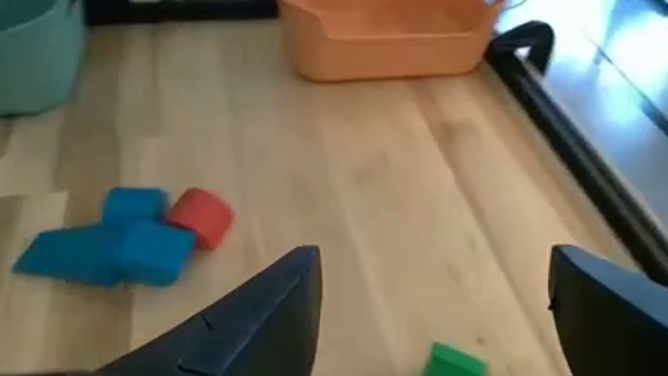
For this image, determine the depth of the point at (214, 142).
About 41.2 centimetres.
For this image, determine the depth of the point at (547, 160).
About 41.7 centimetres.
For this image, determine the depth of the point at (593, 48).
About 228.5 centimetres.
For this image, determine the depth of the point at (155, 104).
About 44.0 centimetres.
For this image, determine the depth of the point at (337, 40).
About 43.2 centimetres.
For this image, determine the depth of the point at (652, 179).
About 168.8 centimetres.
